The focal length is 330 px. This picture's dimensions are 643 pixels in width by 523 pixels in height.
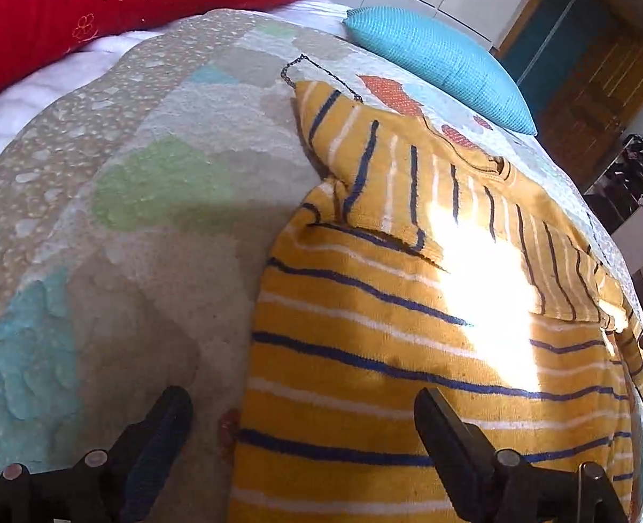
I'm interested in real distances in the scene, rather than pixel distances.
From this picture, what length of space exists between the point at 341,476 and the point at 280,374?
0.05 m

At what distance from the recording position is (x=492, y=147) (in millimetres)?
446

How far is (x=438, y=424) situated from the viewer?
9.0 centimetres

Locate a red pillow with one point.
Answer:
(39, 12)

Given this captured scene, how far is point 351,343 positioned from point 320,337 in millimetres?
15

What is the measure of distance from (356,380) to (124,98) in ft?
0.87

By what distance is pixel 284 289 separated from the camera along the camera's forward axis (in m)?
0.14

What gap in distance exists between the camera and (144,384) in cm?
10.2

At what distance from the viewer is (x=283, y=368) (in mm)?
120

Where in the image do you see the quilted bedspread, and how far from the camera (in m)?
(66,241), 0.124 m

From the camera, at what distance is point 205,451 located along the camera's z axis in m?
0.10

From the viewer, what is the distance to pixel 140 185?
0.16m

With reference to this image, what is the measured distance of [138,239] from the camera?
0.14 meters

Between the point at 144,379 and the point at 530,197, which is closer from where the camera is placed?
the point at 144,379

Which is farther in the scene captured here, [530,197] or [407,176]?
[530,197]

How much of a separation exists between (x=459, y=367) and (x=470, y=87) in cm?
57.7

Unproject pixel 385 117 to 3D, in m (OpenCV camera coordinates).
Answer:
(0.066, -0.149, 0.313)

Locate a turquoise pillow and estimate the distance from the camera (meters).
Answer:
(445,66), 0.503 meters

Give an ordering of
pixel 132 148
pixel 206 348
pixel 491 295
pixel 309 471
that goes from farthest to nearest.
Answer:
pixel 491 295 → pixel 132 148 → pixel 206 348 → pixel 309 471

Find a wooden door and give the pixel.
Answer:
(596,86)

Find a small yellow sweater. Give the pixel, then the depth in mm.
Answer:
(387, 360), 143 mm

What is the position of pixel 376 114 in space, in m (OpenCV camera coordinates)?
(0.057, -0.151, 0.311)
